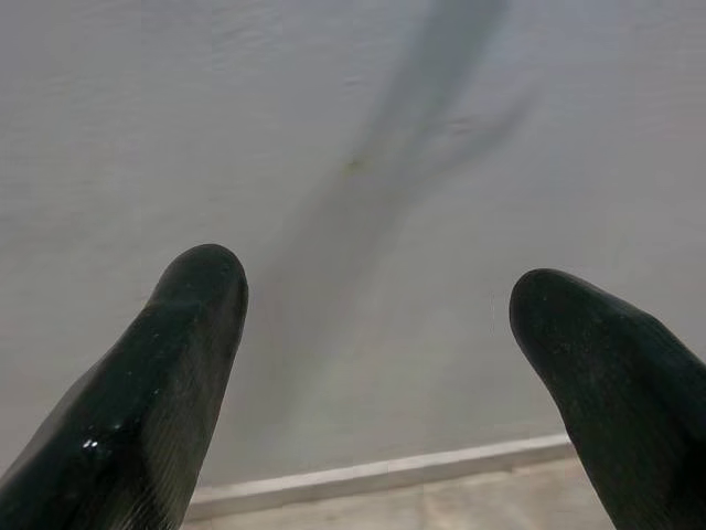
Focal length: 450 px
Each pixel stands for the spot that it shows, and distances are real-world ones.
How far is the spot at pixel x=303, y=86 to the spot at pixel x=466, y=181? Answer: 14.6 cm
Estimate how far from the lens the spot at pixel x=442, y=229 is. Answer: 38.0 cm
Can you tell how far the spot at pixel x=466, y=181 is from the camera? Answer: 35.0 cm
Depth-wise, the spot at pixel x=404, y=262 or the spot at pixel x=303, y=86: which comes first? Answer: the spot at pixel x=303, y=86
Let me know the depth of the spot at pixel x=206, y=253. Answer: 9.6 cm
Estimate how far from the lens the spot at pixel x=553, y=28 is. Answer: 27.8 cm
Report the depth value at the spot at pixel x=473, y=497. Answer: 77.9 cm
